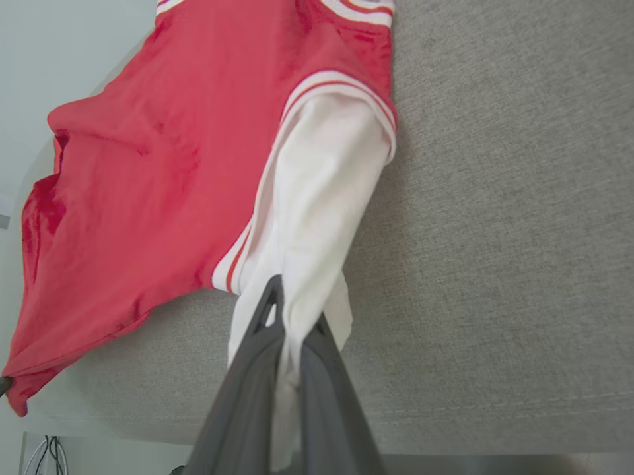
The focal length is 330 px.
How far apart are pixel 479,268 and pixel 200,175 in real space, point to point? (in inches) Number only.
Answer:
7.3
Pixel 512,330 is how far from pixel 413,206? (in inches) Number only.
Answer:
2.6
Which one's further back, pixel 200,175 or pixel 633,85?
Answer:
pixel 200,175
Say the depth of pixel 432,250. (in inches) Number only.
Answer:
5.9
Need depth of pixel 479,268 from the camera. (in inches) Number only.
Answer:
5.6
